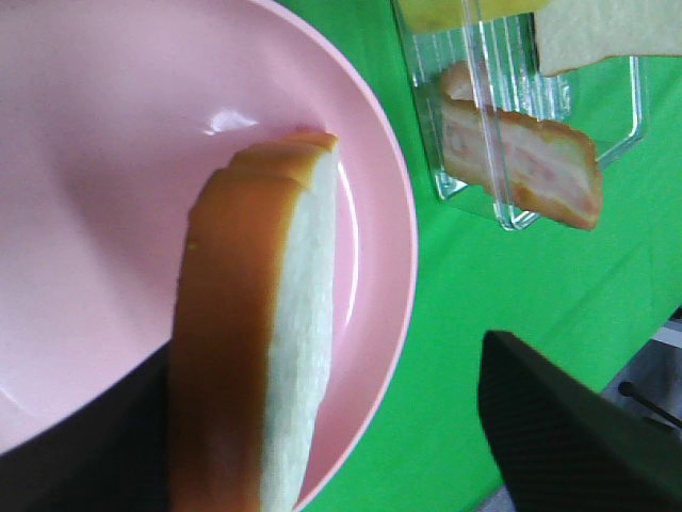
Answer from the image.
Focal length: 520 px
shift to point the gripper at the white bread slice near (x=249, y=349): Left 0.01 m, up 0.03 m.
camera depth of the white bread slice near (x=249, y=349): 0.08 m.
